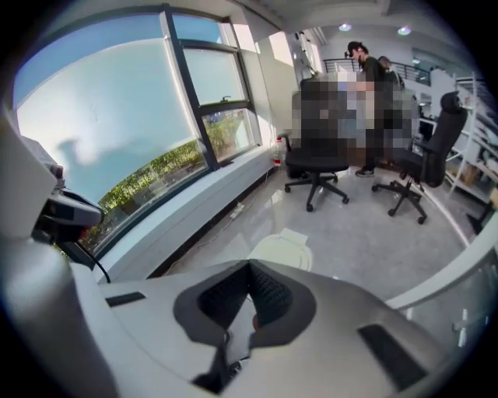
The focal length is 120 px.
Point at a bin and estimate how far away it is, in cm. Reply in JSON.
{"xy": [281, 251], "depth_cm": 39.5}
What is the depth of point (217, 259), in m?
0.851
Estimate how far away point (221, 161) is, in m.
1.356
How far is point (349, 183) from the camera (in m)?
1.151
